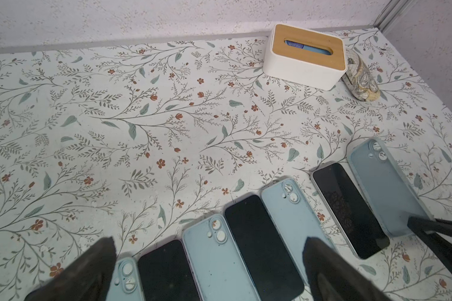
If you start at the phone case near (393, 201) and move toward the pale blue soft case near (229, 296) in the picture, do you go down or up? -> down
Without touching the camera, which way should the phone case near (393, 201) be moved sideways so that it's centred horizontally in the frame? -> left
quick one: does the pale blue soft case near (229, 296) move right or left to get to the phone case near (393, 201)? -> right
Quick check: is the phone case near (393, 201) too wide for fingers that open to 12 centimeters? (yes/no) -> No.
